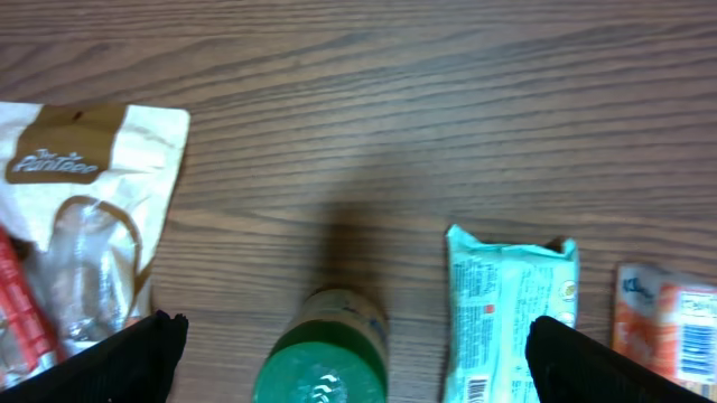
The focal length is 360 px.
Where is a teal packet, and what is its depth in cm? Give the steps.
Location: (513, 280)
Edge pixels: (452, 314), (575, 315)
Apparent size = sqrt((575 - 452)^2 + (315 - 314)^2) = 123 px
True size: about 7.1 cm
Distance from the camera = focal length * true size / apparent size = 360 * 7.1 / 123 = 20.8 cm
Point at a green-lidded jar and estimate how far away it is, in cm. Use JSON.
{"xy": [327, 362], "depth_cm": 16.6}
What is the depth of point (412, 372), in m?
0.251
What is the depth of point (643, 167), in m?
0.229
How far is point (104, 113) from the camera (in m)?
0.254
